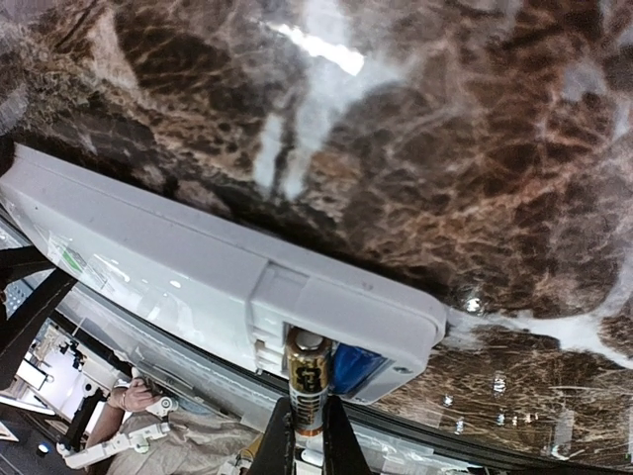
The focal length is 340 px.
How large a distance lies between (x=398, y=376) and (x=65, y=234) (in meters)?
0.083

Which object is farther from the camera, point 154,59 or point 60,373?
point 60,373

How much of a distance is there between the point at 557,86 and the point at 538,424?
0.136 m

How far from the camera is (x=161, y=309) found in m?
0.080

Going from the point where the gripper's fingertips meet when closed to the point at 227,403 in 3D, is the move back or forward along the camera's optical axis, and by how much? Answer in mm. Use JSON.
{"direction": "forward", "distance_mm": 243}

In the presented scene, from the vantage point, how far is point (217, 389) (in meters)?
0.273

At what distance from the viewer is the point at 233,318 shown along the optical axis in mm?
63

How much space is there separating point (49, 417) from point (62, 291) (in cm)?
416.7

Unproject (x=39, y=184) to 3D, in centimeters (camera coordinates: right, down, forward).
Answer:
(-6.7, -1.3, 6.6)

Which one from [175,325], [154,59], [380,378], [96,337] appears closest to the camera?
[154,59]

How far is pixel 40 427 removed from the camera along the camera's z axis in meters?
2.794

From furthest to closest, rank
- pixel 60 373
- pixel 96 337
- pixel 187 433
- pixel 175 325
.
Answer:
pixel 60 373 > pixel 187 433 > pixel 96 337 > pixel 175 325

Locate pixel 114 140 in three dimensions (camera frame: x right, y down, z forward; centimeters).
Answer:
(-4.1, -2.1, 6.2)

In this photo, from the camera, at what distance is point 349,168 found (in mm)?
47

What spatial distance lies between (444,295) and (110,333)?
0.389m

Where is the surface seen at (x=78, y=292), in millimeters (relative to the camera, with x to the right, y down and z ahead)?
(-164, 39, 204)

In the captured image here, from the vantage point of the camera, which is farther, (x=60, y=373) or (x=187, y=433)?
(x=60, y=373)

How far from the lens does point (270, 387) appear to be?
189 mm

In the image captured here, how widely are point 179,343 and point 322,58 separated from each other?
0.643ft

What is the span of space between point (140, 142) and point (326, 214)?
39 millimetres

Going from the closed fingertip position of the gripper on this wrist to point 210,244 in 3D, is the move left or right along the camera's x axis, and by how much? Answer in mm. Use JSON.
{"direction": "left", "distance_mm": 18}

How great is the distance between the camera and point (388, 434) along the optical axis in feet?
0.621

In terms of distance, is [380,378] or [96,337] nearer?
[380,378]

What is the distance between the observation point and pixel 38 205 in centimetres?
6.5

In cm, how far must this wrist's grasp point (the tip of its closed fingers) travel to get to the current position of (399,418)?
7.9

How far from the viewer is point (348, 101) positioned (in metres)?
0.039

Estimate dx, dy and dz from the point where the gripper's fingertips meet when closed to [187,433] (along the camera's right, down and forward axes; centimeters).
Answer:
(-33.8, 49.8, 71.3)
